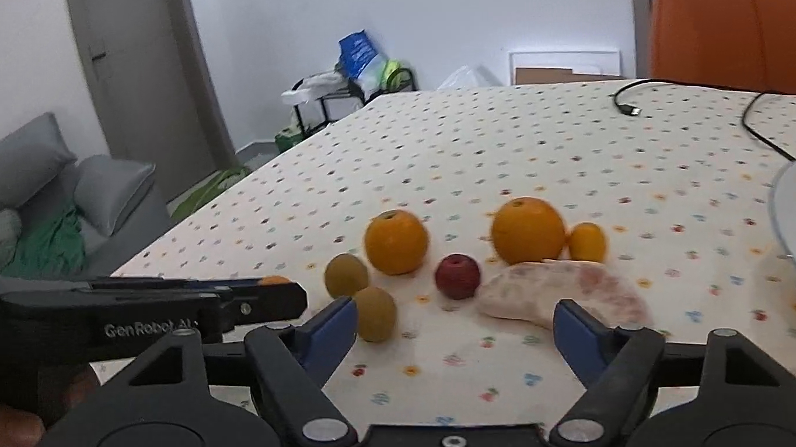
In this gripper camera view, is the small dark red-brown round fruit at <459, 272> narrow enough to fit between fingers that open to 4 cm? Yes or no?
Yes

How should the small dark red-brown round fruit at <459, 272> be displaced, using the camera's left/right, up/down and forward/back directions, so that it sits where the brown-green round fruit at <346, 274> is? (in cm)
6.2 left, 0.3 down, 0.4 forward

